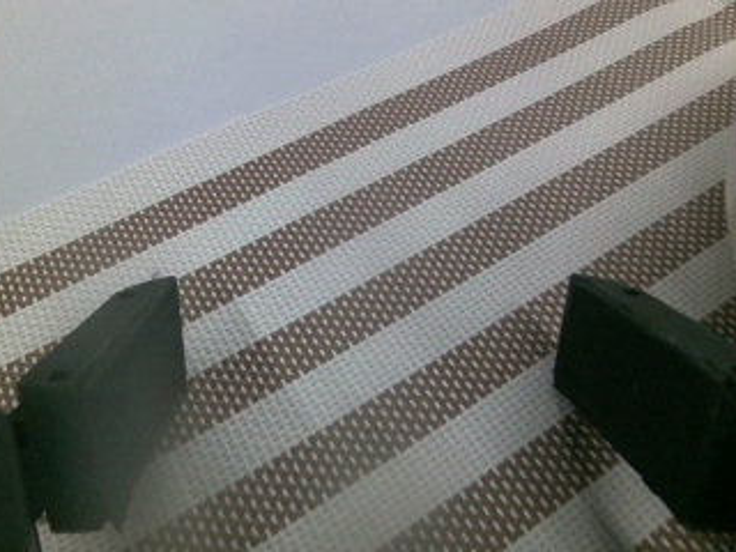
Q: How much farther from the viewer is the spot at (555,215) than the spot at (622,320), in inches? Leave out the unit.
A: 2
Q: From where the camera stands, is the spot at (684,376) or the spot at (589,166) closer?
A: spot at (684,376)
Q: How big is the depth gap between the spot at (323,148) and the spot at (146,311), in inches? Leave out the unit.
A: 2
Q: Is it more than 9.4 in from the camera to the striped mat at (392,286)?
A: No
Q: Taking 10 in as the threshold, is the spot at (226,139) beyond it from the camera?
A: No
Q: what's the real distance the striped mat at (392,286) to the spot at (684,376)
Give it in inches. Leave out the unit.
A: 2
